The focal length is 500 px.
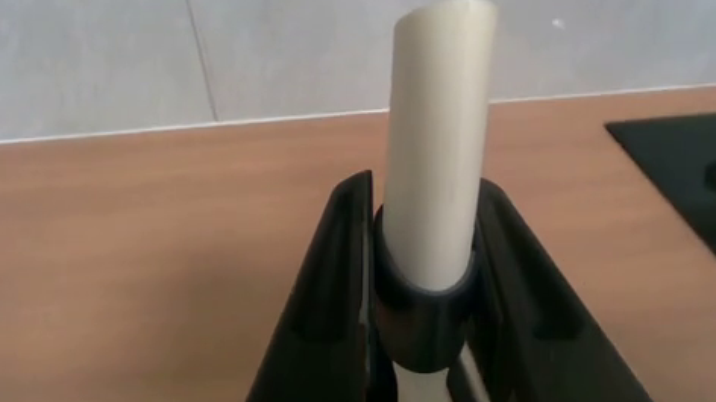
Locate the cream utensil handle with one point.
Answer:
(436,164)

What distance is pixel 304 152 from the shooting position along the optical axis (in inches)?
24.11

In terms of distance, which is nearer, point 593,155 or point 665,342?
point 665,342

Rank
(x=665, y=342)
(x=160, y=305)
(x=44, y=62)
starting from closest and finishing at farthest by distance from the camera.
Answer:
(x=665, y=342) < (x=160, y=305) < (x=44, y=62)

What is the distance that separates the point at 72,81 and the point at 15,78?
57mm

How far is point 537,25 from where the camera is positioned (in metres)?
0.62

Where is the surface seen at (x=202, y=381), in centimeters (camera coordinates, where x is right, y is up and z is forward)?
(-12.4, -14.4, 39.3)

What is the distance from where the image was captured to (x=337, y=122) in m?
0.66

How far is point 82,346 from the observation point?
1.361ft

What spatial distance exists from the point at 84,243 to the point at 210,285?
143 mm

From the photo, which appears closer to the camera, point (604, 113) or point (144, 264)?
point (144, 264)

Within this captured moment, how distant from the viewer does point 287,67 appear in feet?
2.04

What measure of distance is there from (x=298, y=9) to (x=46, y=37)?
0.906 ft

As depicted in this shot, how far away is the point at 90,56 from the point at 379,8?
1.105ft

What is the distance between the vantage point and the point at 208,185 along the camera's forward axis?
566 mm

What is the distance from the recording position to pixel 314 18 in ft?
1.91

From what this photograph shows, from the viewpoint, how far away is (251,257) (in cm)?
49.1

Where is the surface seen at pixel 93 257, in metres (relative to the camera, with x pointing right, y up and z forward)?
(-0.256, -0.055, 0.485)
